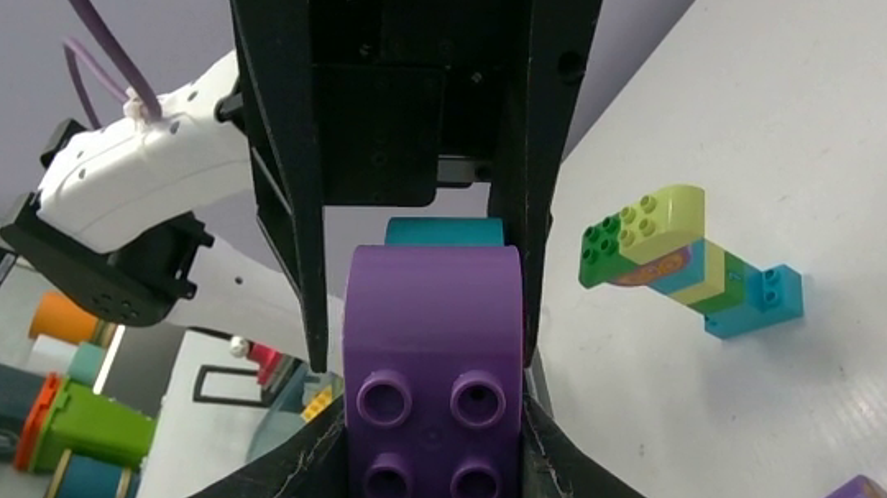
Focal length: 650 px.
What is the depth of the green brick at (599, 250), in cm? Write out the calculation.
Physical size ~ 3.6 cm
Opposite edges: (590, 227), (612, 280)
Size in pixels = sqrt((612 - 590)**2 + (280 - 227)**2) = 57 px
Depth = focal length * physical size / size in pixels = 650 * 3.6 / 57 = 41.1 cm
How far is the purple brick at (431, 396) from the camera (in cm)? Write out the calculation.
Physical size ~ 3.2 cm
Opposite edges: (345, 396), (521, 396)
Size in pixels = 521 - 345 = 176 px
Depth = focal length * physical size / size in pixels = 650 * 3.2 / 176 = 11.8 cm
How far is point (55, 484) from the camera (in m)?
2.13
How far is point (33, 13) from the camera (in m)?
0.62
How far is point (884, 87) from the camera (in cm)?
41.7
